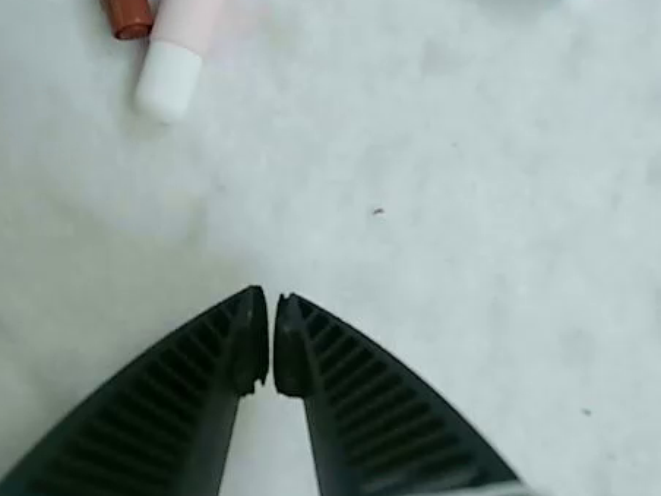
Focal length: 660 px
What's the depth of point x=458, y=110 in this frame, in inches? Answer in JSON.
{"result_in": 7.4}
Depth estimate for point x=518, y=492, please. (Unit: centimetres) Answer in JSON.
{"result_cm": 8.4}
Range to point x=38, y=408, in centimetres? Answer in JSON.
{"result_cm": 15.7}
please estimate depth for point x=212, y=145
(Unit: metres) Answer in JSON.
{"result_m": 0.172}
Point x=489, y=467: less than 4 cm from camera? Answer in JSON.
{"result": false}
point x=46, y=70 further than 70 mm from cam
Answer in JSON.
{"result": true}
